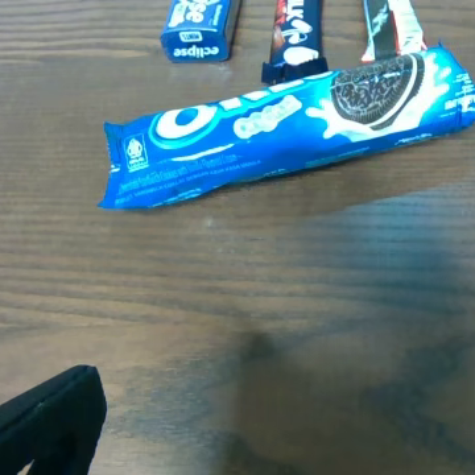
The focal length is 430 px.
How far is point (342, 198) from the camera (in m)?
0.216
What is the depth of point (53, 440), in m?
0.078
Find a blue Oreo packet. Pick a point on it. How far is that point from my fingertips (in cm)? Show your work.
Where the fingertips would meet: pixel (291, 389), depth ≈ 9.5 cm
Blue Oreo packet: pixel (335, 116), depth ≈ 19.3 cm
Ahead = object depth - fingertip depth = 19.3 - 9.5 = 9.8 cm
Right of the fingertips ≈ 1.9 cm
Down from the fingertips ≈ -8.8 cm
Distance = √(ahead² + right² + down²) = √(9.8² + 1.9² + (-8.8)²) = 13.3 cm
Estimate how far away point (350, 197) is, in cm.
21.6
